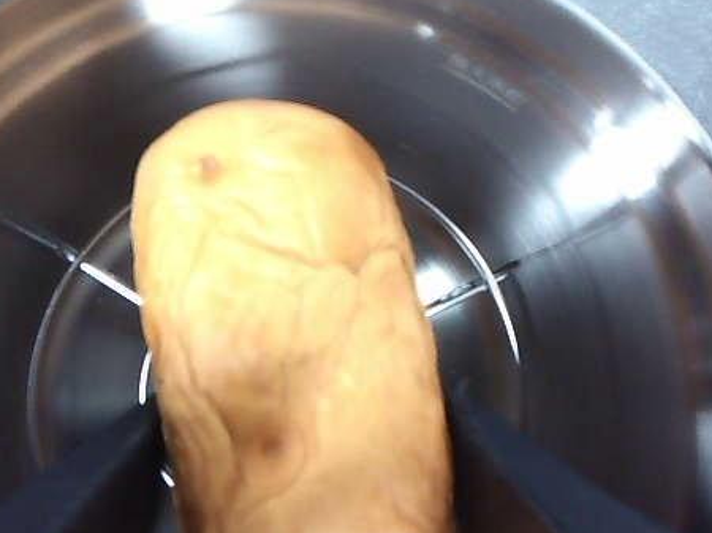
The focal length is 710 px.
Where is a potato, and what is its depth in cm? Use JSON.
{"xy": [284, 359], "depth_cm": 9.9}
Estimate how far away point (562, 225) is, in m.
0.131
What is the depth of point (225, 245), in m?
0.102
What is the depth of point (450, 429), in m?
0.117
